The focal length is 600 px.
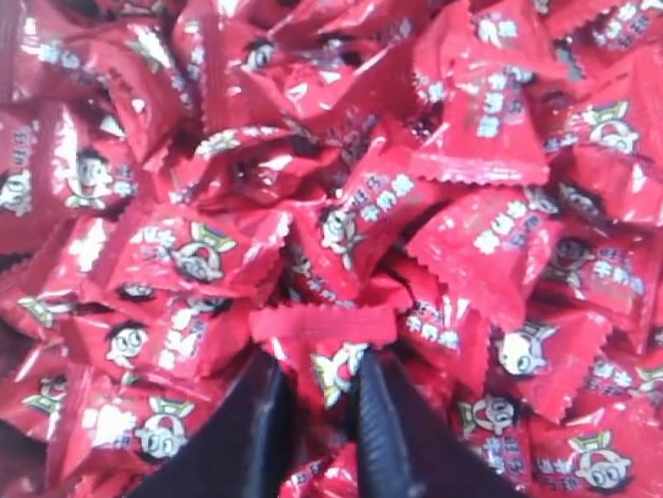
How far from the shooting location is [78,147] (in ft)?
0.512

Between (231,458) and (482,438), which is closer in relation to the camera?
(231,458)

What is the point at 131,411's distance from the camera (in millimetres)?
146

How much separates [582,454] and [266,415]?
3.80 inches

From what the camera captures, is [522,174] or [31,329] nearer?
[522,174]

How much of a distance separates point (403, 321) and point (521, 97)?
61mm

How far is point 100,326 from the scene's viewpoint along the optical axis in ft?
0.519

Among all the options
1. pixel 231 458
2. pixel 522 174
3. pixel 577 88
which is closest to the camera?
pixel 231 458

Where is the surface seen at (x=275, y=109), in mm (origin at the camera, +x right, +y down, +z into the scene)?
(-13, -33, 140)

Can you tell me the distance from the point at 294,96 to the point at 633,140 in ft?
0.274

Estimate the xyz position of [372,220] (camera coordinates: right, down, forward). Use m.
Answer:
(0.010, -0.007, 0.140)

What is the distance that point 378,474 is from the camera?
9.6 cm

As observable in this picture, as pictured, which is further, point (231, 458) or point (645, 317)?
point (645, 317)

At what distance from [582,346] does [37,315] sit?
13.8 cm

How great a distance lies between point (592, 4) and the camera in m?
0.149

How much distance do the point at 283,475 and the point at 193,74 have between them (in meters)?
0.102

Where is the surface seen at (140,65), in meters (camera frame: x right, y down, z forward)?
(-0.046, -0.044, 0.144)

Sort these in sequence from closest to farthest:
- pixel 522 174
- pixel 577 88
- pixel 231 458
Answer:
pixel 231 458 < pixel 522 174 < pixel 577 88

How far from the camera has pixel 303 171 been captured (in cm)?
14.5

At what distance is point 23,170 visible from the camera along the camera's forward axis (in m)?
0.154

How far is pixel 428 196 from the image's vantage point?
14.1 centimetres

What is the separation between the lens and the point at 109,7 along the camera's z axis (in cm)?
15.3
